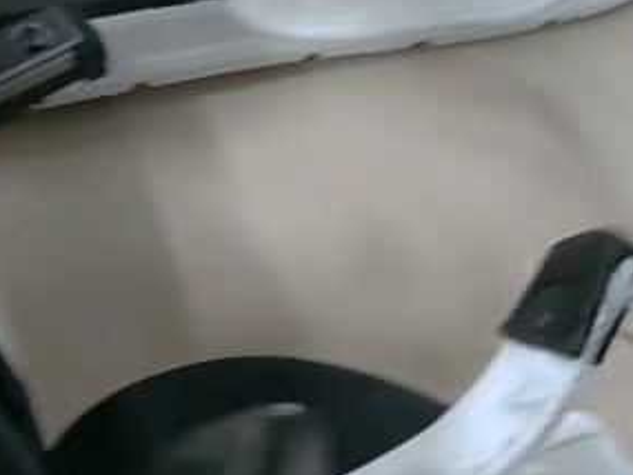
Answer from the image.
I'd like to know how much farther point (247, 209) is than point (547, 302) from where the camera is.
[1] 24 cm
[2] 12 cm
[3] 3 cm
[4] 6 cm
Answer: [2] 12 cm
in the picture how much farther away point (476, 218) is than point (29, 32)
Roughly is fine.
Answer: 4 cm.
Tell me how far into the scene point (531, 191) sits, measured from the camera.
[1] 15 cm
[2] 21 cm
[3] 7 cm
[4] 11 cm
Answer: [2] 21 cm
